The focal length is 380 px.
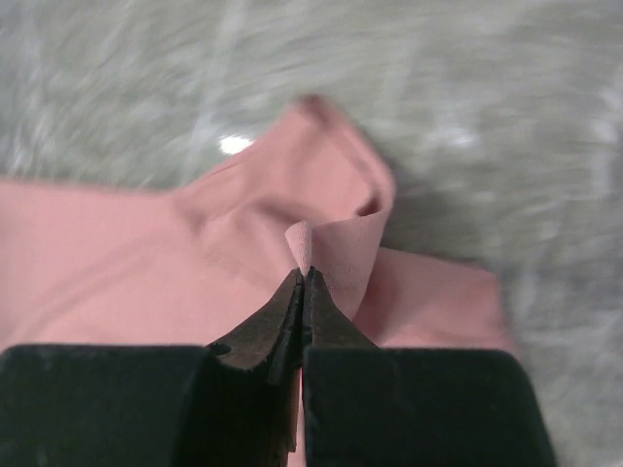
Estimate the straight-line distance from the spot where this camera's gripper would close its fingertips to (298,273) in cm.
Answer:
1.0

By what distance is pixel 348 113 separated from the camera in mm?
210

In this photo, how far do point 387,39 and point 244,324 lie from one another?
6.63 inches

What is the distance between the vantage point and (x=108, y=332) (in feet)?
0.989

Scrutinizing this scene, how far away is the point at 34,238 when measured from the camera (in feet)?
1.096

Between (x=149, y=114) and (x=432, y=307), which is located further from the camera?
(x=149, y=114)

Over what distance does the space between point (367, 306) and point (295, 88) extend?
0.130 m

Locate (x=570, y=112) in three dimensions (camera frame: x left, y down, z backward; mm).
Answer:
(-112, -53, -168)

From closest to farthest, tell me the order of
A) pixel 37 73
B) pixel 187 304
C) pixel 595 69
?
pixel 595 69 → pixel 187 304 → pixel 37 73

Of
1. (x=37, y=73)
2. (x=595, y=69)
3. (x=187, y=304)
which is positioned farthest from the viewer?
(x=37, y=73)

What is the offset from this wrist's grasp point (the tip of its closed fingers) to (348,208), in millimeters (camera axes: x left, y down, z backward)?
(-21, -31, -59)

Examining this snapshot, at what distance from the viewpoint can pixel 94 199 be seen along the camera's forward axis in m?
0.304

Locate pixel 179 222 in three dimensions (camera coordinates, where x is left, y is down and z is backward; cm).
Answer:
(9.7, -0.6, -26.6)

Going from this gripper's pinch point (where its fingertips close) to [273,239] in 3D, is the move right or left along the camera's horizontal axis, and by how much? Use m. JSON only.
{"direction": "left", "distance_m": 0.021}

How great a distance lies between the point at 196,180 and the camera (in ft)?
0.842

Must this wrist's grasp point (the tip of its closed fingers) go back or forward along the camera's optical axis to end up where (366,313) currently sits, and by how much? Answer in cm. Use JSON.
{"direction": "forward", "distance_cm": 5.2}

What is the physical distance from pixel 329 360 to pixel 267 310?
70 millimetres

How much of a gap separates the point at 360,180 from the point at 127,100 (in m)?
0.192

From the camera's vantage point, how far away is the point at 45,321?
0.333m

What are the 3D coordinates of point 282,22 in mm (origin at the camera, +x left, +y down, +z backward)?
(21, -120, -219)

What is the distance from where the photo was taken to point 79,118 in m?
0.303

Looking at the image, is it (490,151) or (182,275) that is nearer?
(490,151)

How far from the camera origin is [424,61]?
0.624 feet

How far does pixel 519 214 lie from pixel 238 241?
0.516ft

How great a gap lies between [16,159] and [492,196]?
398 mm

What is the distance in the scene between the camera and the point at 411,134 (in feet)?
0.648

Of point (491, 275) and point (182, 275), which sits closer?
point (491, 275)
